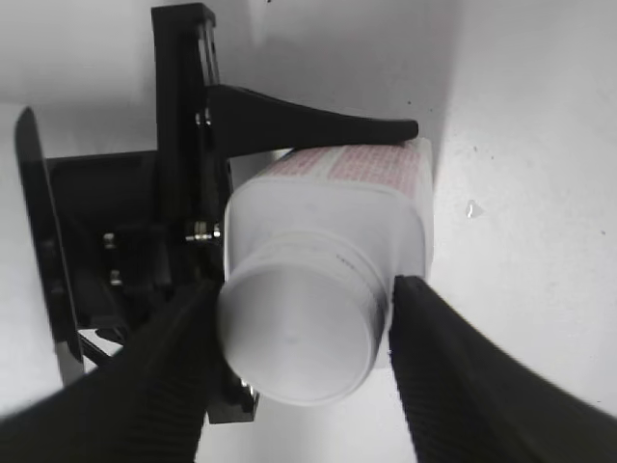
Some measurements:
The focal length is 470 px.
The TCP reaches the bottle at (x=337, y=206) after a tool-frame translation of 0.8 centimetres to the right, 2.5 centimetres up and 1.0 centimetres forward.
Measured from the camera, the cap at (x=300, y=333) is 10.3 centimetres away.
